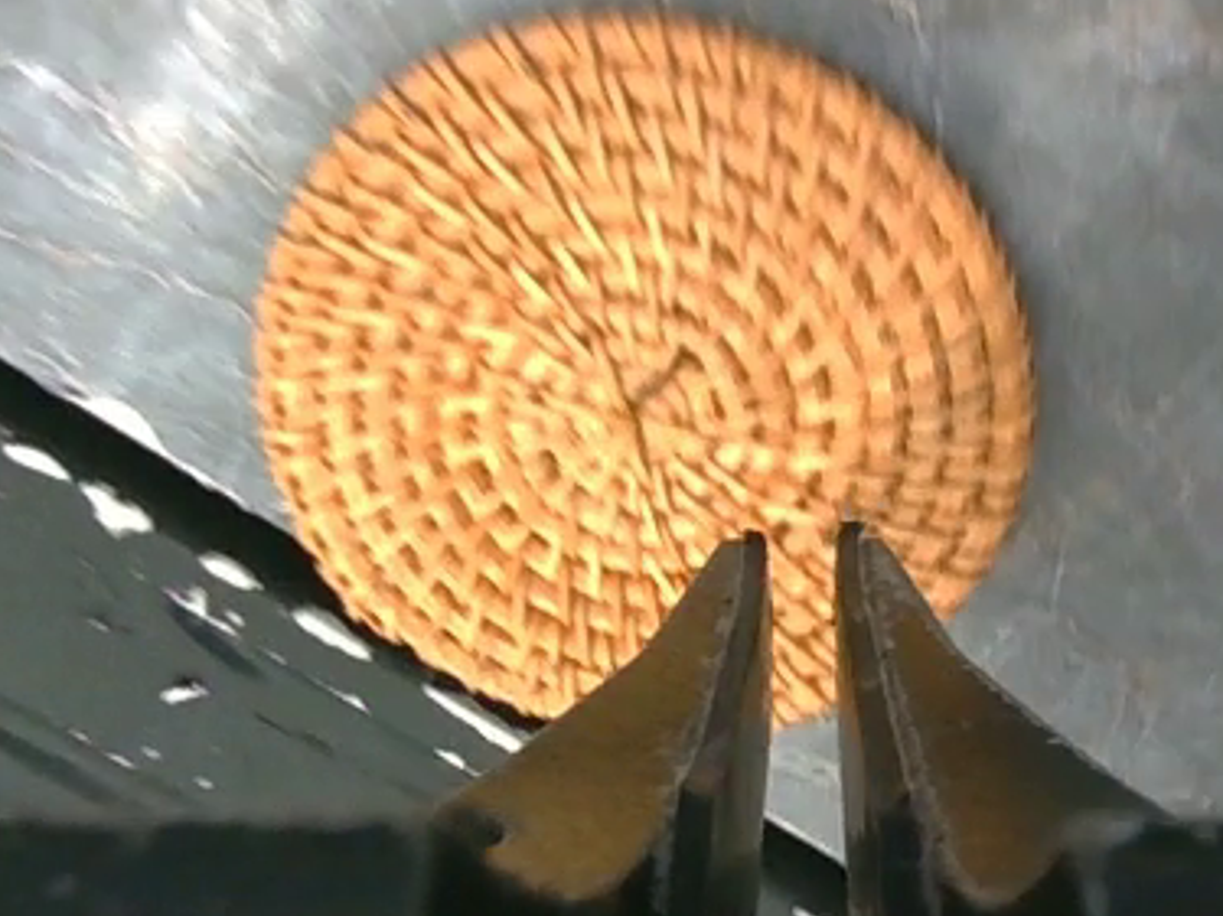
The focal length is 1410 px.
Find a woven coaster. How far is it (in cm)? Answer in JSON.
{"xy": [647, 330], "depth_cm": 18.0}
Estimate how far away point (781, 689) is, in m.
0.19
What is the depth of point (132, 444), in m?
0.19
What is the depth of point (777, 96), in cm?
16.7
